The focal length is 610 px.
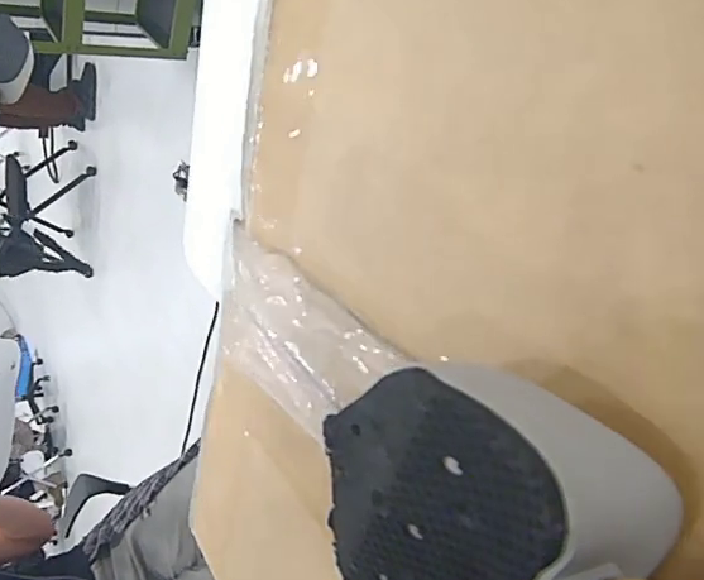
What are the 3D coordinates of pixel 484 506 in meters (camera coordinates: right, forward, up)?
(0.017, 0.083, -0.028)

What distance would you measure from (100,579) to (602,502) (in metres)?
1.044

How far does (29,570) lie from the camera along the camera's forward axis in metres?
0.883

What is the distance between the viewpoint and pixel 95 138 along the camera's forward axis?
111.10 inches

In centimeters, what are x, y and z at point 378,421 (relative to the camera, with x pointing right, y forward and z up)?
(0.4, 9.5, -2.0)

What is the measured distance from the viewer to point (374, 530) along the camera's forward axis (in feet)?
0.314

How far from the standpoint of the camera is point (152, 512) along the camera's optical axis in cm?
93.5

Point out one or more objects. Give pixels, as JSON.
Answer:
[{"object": "box", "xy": [657, 46]}, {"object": "clear tape", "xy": [302, 325]}]

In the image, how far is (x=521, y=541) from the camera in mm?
78

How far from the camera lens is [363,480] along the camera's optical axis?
97mm

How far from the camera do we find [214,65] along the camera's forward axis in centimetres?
50.4

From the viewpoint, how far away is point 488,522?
0.082 meters
